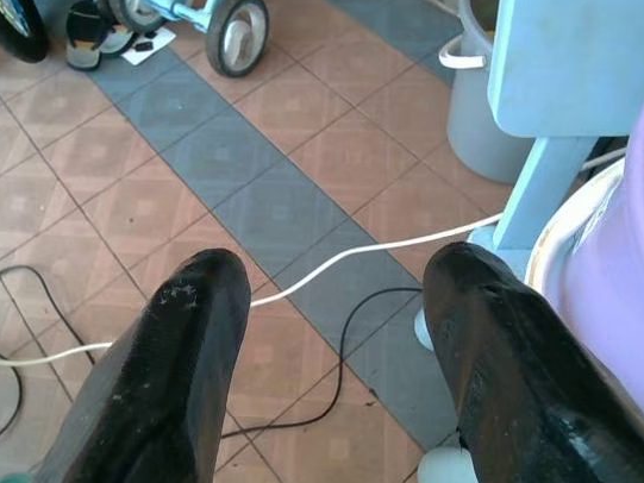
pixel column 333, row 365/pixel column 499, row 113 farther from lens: Pixel column 333, row 365
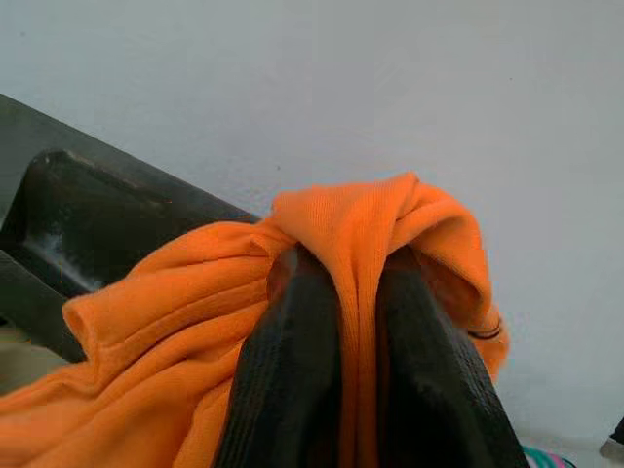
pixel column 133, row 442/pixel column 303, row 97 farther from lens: Pixel column 303, row 97
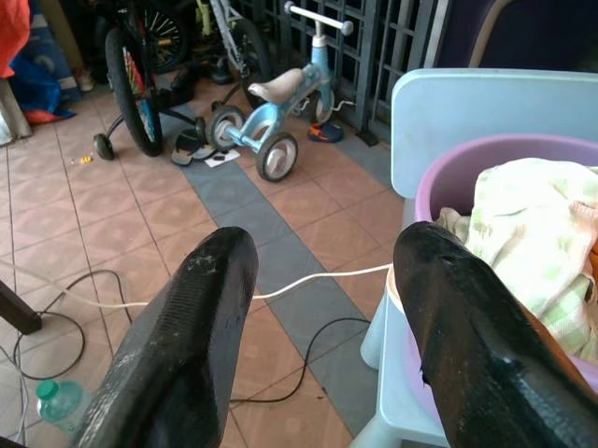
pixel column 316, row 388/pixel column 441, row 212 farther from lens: Pixel column 316, row 388
